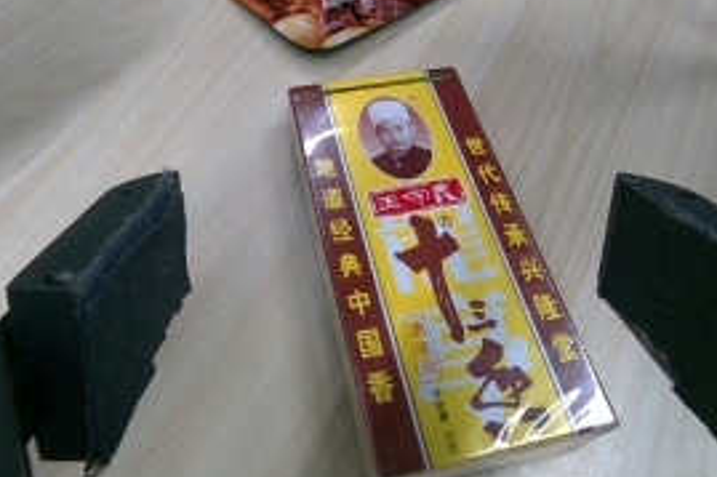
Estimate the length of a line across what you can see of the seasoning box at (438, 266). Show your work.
Actual size ≈ 5.9 cm
Opposite edges: (327, 294), (534, 242)
Size in pixels = √((534 - 327)² + (294 - 242)²) = 213 px
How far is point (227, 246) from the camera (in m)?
0.18
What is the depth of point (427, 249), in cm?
15.7
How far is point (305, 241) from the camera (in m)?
0.18
